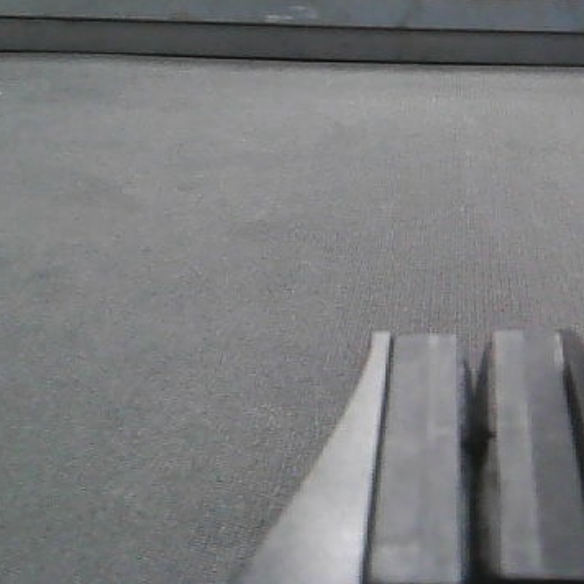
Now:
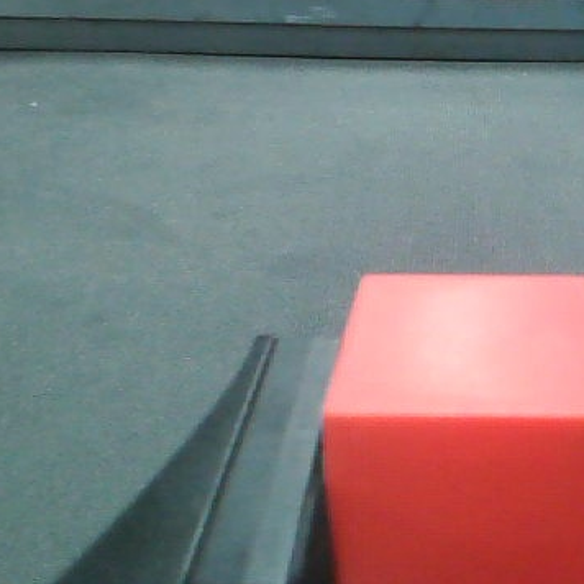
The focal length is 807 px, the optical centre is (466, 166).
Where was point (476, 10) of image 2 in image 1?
[462, 11]
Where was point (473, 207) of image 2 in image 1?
[458, 182]
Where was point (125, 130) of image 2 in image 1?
[92, 116]
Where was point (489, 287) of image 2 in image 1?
moved
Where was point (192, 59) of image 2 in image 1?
[168, 60]
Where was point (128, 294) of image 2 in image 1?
[80, 254]
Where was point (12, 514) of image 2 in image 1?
out of view
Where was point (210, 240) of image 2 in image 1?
[175, 208]
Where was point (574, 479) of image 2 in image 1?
moved
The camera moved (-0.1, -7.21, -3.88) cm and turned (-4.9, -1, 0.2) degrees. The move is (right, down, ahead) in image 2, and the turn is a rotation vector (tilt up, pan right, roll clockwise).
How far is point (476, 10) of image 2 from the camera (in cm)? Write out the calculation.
Same point in image 1: (462, 11)
Lens distortion: small
Corrected for the turn = (462, 11) rotated by (4.9, 1, -0.2) degrees = (475, -62)
Shift in y = -62 - 10 = -72 px
Pixels from centre = -62 - 166 = -228 px
Depth = (focal length × move down - pixels from centre × move ahead) / shift = (807 × (-7.21) - (-228) × (-3.88)) / (-72) = (-5818.47 - 884.64) / (-72) = -6703.11 / (-72) = 93.1 cm
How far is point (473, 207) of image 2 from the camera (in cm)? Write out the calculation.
Same point in image 1: (458, 182)
Lens distortion: small
Corrected for the turn = (458, 182) rotated by (4.9, 1, -0.2) degrees = (472, 113)
Shift in y = 113 - 207 = -94 px
Pixels from centre = 113 - 166 = -53 px
Depth = (focal length × move down - pixels from centre × move ahead) / shift = (807 × (-7.21) - (-53) × (-3.88)) / (-94) = (-5818.47 - 205.64) / (-94) = -6024.11 / (-94) = 64.1 cm
